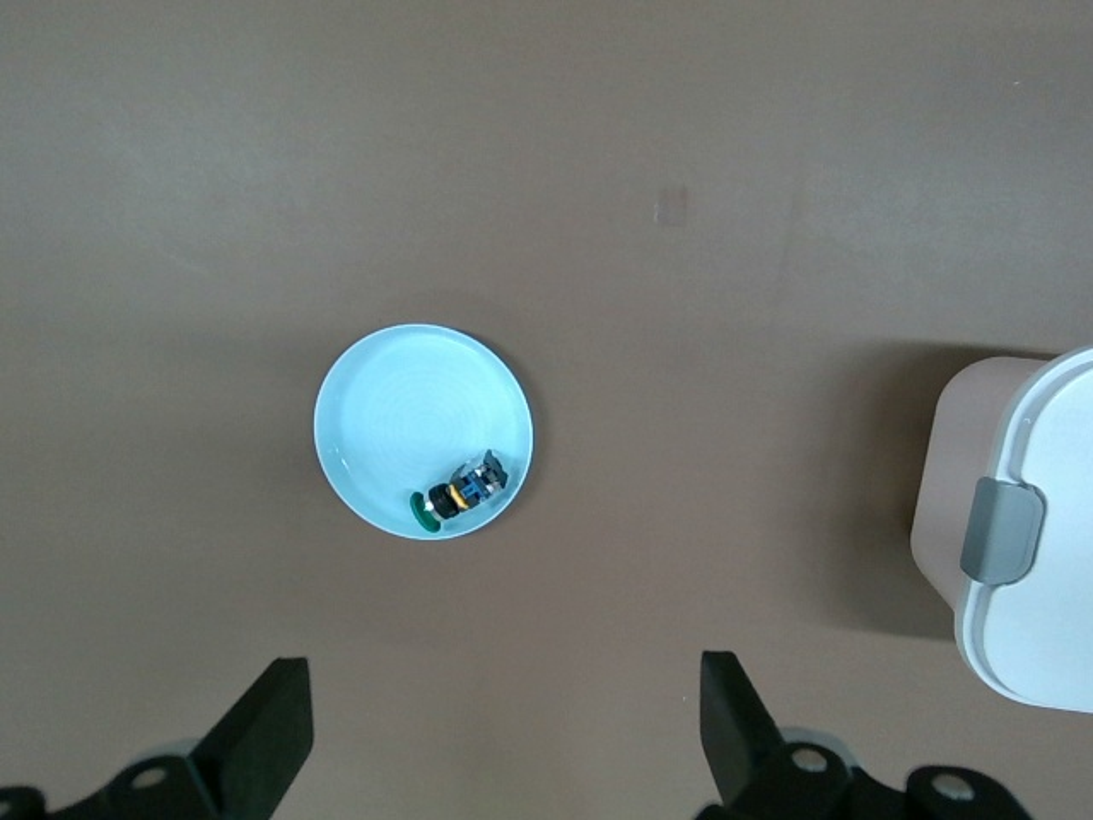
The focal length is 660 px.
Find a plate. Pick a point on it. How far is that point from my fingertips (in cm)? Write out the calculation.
Where the fingertips would meet: pixel (510, 667), depth ≈ 16.4 cm
Plate: pixel (419, 397), depth ≈ 55.8 cm
Forward = object depth − fingertip depth = 55.8 − 16.4 = 39.4 cm
Right of the fingertips ≈ -10.2 cm
Down from the fingertips ≈ -7.9 cm
Total distance = √(forward² + right² + down²) = √(39.4² + (-10.2)² + (-7.9)²) = 41.5 cm
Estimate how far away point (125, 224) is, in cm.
54.7
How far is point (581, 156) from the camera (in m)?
0.511
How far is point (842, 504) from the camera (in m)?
0.555
